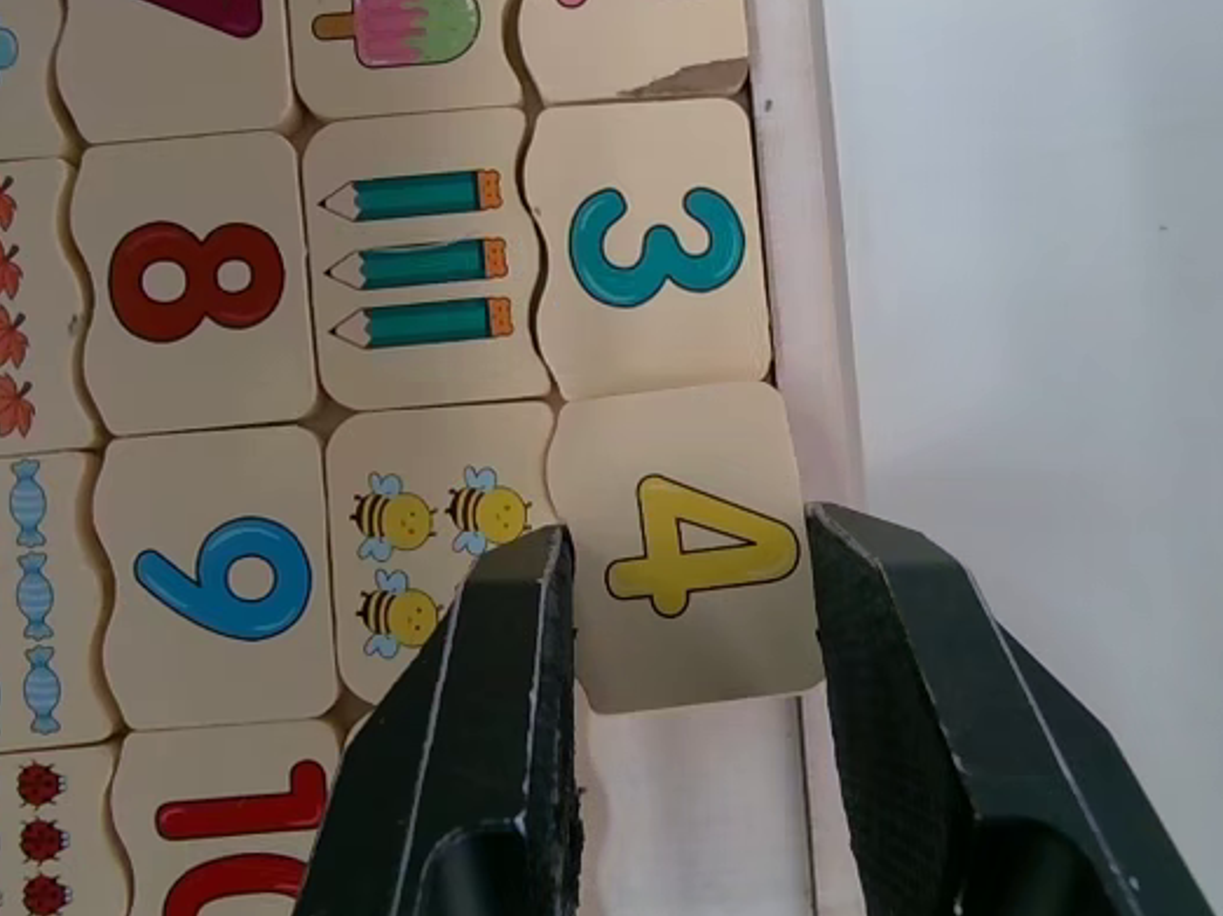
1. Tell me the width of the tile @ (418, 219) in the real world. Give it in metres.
0.027 m
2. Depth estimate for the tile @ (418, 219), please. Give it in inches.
4.3 in
